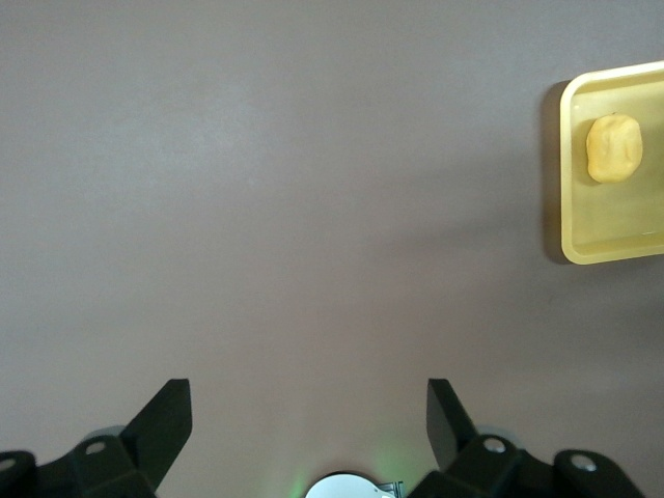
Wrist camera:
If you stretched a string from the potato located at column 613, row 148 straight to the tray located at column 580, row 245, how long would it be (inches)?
That's roughly 5.6in.

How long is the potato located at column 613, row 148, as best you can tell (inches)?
3.5in or so.

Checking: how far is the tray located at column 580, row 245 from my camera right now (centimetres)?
The camera is 59.4cm from the tray located at column 580, row 245.

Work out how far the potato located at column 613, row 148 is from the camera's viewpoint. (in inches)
Depth: 20.9in.

